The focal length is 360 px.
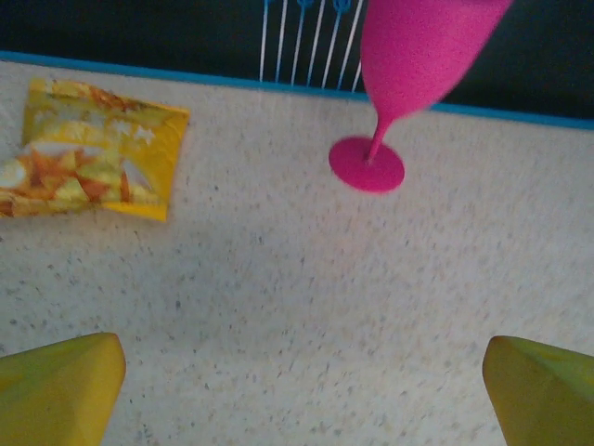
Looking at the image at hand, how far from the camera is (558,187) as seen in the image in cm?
37.1

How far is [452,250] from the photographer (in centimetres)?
30.4

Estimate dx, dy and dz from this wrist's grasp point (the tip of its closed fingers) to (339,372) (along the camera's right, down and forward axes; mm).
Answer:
(26, 63, 141)

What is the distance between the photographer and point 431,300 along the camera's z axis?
27.3cm

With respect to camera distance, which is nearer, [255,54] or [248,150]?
[248,150]

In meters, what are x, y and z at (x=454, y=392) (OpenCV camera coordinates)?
(0.104, 0.112, 0.237)

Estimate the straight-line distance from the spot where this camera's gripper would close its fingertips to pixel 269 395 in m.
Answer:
0.15

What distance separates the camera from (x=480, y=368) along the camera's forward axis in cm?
24.9

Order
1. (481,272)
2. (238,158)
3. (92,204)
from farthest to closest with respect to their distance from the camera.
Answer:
(238,158) > (481,272) > (92,204)

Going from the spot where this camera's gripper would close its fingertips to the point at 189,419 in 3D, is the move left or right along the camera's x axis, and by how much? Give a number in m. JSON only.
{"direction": "left", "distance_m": 0.063}

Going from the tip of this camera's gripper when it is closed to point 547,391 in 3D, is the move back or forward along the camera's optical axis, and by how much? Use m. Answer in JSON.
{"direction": "back", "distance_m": 0.023}

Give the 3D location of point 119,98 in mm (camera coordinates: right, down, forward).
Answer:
(-156, -108, 314)

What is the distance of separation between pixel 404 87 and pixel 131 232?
0.22 metres

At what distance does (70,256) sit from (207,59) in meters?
0.26

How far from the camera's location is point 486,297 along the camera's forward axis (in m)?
0.28

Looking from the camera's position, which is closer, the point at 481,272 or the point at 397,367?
the point at 397,367

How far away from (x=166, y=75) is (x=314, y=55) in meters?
0.16

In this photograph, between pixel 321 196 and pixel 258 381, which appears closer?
pixel 258 381

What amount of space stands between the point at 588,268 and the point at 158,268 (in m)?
0.36

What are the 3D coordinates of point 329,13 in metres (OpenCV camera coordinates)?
(0.033, -0.210, 0.361)

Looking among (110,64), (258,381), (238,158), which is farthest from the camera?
(110,64)

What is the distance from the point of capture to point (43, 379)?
0.07 metres

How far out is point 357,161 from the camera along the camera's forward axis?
34.6cm

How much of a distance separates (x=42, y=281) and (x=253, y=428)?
0.555 feet

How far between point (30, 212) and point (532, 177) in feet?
1.47

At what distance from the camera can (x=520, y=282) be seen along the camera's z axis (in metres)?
0.30

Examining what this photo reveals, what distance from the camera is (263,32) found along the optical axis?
376 mm
